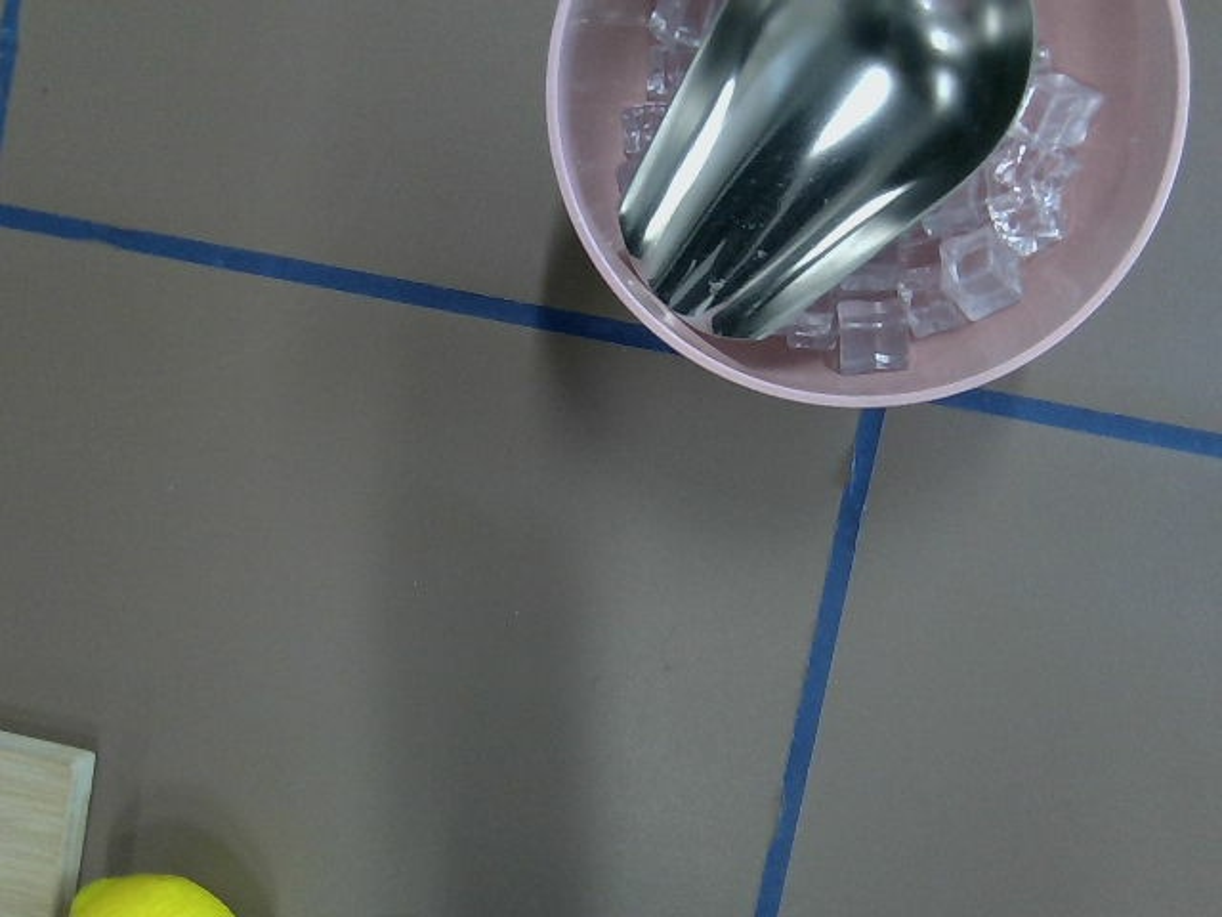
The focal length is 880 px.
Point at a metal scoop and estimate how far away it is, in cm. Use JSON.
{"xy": [825, 119], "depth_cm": 29.3}
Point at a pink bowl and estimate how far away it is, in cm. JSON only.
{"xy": [1121, 46], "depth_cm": 30.0}
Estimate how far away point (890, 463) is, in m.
0.379
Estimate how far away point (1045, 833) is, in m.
0.384
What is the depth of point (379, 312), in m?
0.387
